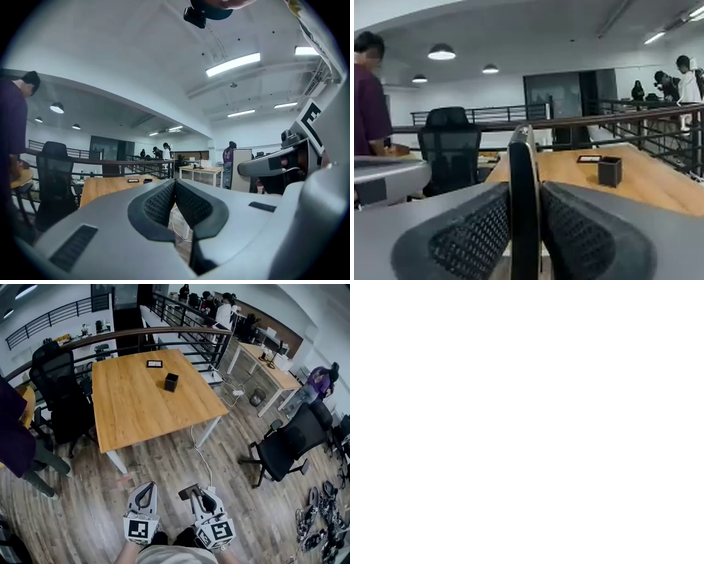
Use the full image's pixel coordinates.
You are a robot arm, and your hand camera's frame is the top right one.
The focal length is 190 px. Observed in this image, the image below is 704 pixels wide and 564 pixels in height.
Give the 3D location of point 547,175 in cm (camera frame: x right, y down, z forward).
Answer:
(11.1, 21.5, 120.9)

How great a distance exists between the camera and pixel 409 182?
0.17 meters

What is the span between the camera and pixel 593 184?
1.02m

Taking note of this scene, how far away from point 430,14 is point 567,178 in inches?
82.80

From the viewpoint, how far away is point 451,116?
160.5 centimetres

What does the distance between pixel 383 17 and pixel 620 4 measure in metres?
5.28

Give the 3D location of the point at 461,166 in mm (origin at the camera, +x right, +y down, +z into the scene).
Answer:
(-557, 238, 1654)

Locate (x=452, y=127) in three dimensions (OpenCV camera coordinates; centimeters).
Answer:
(-64.3, -8.6, 161.9)

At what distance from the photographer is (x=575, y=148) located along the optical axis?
5.812 feet

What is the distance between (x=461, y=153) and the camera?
1648 mm

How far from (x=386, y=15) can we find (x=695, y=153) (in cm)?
373.6

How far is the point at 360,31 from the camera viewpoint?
1750mm

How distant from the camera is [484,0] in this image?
61.50 inches

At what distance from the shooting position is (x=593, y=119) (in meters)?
1.69

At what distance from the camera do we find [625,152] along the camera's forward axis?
1427 mm

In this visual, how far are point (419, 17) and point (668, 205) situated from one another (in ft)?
8.60
